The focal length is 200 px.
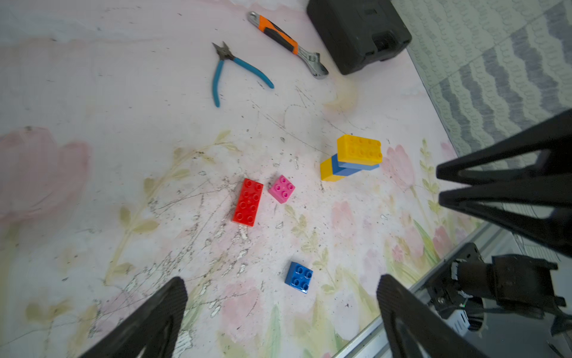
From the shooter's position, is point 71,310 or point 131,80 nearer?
point 71,310

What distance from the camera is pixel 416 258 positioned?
422mm

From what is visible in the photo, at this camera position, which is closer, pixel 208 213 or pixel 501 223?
pixel 501 223

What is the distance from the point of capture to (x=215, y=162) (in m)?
0.319

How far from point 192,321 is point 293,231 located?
17.8 cm

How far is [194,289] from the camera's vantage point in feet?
0.874

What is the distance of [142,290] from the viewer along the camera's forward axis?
0.810 ft

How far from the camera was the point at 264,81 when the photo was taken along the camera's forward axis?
0.392m

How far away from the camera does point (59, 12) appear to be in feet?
0.949

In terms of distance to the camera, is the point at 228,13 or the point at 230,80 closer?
the point at 230,80

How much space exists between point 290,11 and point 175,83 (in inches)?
12.87

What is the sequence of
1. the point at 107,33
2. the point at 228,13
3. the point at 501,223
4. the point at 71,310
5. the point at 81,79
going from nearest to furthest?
1. the point at 501,223
2. the point at 71,310
3. the point at 81,79
4. the point at 107,33
5. the point at 228,13

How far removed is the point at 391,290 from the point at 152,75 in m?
0.391

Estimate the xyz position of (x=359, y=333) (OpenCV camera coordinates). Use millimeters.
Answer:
(131, 250, 336)

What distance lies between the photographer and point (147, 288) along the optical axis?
9.81 inches

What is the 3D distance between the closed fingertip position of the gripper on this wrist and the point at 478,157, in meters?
0.168

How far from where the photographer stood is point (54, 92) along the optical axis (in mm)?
264

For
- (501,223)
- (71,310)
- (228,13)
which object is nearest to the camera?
(501,223)

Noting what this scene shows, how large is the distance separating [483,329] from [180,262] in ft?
2.066

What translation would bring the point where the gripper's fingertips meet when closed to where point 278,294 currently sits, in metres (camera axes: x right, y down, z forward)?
(-0.005, 0.120, 0.209)

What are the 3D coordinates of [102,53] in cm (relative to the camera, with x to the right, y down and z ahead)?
(-26.7, -16.8, 29.8)

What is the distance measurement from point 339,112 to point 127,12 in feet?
1.363

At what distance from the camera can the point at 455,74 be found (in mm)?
605

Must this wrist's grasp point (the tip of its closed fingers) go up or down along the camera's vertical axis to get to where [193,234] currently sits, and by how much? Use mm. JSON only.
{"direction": "down", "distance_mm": 29}

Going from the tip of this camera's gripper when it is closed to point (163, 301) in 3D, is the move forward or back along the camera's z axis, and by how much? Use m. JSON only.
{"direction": "back", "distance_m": 0.017}

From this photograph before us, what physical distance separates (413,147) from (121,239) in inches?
24.16

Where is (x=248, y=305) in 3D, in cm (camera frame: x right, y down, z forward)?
(-4.7, 17.5, 28.5)
